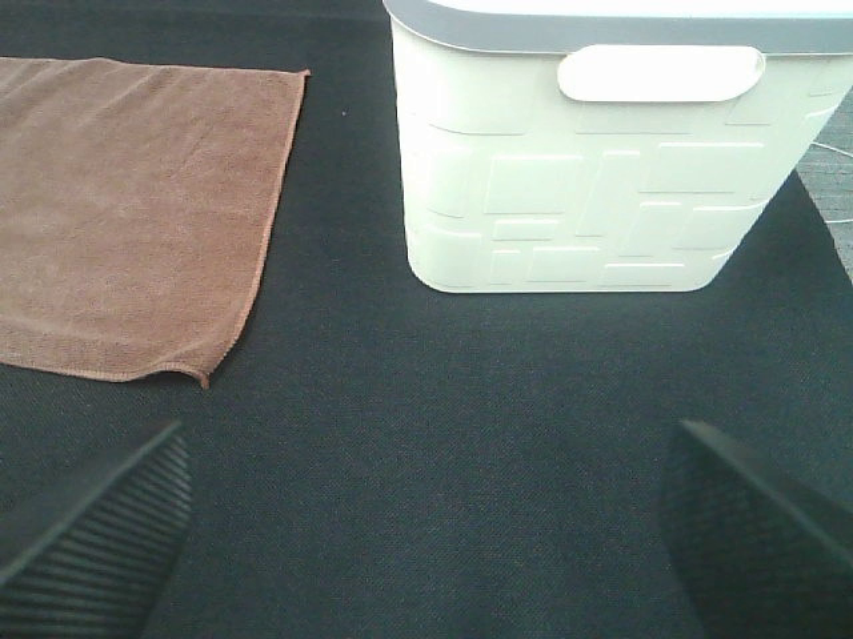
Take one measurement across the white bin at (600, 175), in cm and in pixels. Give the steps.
Real size ~ 20.8 cm
Opposite edges: (400, 146), (808, 146)
Size in pixels = 808 - 400 = 408 px
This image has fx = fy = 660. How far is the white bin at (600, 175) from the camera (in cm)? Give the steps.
Distance from the camera = focal length * real size / size in pixels = 660 * 20.8 / 408 = 33.6 cm
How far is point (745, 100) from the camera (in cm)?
31.4
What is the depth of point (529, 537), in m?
0.358
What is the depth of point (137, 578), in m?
0.092
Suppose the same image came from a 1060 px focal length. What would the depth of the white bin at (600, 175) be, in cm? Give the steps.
Distance from the camera = focal length * real size / size in pixels = 1060 * 20.8 / 408 = 54.0 cm
